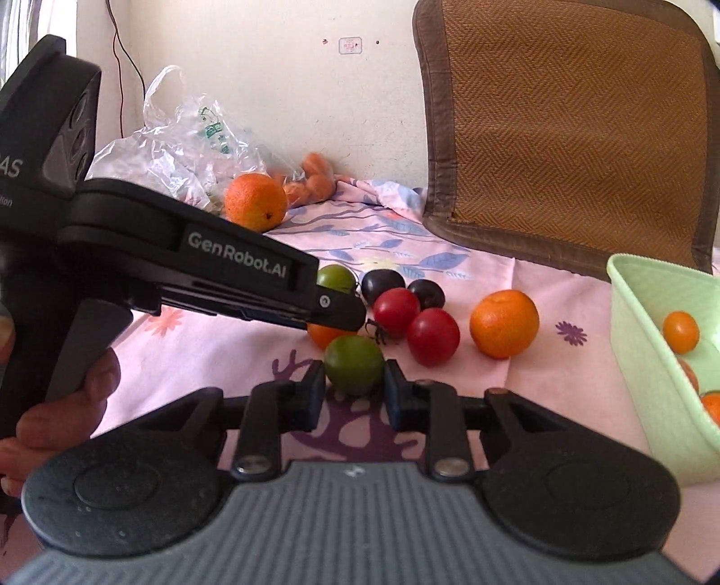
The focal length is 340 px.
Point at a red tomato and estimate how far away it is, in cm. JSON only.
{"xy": [433, 334], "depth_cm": 16.8}
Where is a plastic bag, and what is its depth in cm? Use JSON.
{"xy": [188, 157], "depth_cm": 40.4}
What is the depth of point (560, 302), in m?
0.22
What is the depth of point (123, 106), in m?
0.56
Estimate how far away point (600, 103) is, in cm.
24.3
